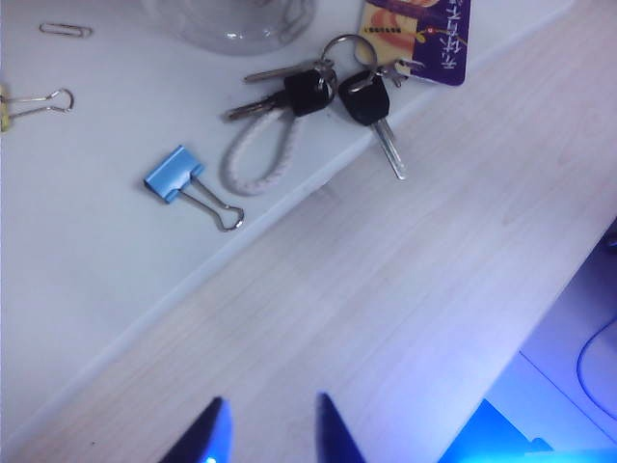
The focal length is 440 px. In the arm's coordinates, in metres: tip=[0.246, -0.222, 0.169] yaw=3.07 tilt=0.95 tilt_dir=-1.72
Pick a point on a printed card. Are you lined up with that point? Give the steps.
Printed card: at (416, 29)
Going straight down, the gripper lands at: (266, 425)
Error right in the image: about 0.076 m
Error up in the image: about 0.223 m
Image right, in the arm's axes = (cos(yaw), sin(yaw)) = (cos(3.07), sin(3.07)) = (-0.997, 0.072)
Image up, in the arm's axes = (-sin(yaw), cos(yaw)) = (-0.072, -0.997)
Move = error right * image right + error up * image up = 0.076 * (-0.997, 0.072) + 0.223 * (-0.072, -0.997) = (-0.092, -0.217) m
New position = tip + move = (0.246, -0.222) + (-0.092, -0.217) = (0.154, -0.439) m
Distance to move = sqrt((-0.092)^2 + (-0.217)^2) = 0.236 m
Lined up (within 0.02 m)? 0.236 >= 0.02, so no
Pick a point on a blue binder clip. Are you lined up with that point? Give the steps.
Blue binder clip: at (174, 174)
Going straight down, the gripper lands at: (266, 425)
Error right in the image: about -0.052 m
Error up in the image: about 0.108 m
Image right, in the arm's axes = (cos(yaw), sin(yaw)) = (cos(3.07), sin(3.07)) = (-0.997, 0.072)
Image up, in the arm's axes = (-sin(yaw), cos(yaw)) = (-0.072, -0.997)
Move = error right * image right + error up * image up = -0.052 * (-0.997, 0.072) + 0.108 * (-0.072, -0.997) = (0.044, -0.111) m
New position = tip + move = (0.246, -0.222) + (0.044, -0.111) = (0.290, -0.333) m
Distance to move = sqrt(0.044^2 + (-0.111)^2) = 0.119 m
Lined up (within 0.02 m)? 0.119 >= 0.02, so no
